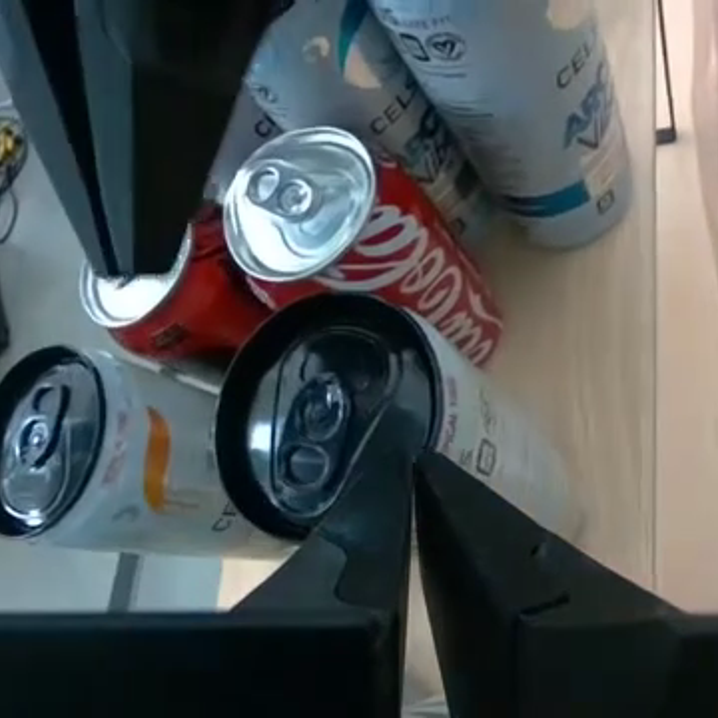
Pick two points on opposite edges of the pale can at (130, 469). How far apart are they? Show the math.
Real size ≈ 5.1 cm
Edge pixels: (123, 550), (141, 368)
Size in the image = √((141 − 123)² + (550 − 368)²) = 183 px
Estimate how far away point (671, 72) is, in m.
0.435
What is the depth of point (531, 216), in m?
0.254
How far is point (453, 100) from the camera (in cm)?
19.5
